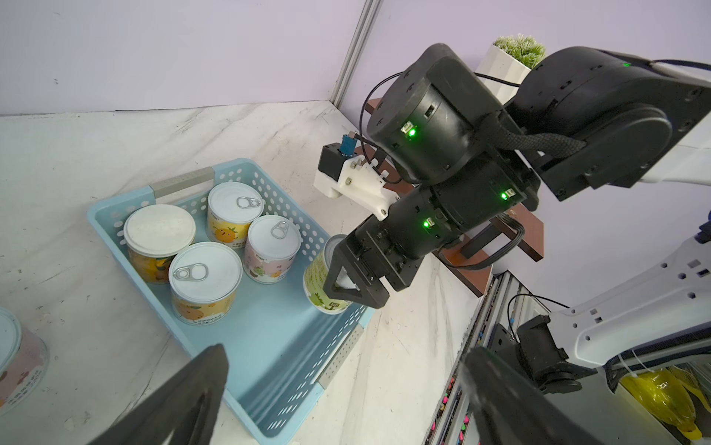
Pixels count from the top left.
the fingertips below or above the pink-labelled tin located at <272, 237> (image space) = below
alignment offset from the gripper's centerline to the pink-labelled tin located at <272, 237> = left by 110mm, down by 95mm
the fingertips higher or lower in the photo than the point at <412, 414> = higher
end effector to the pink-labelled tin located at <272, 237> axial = 247mm
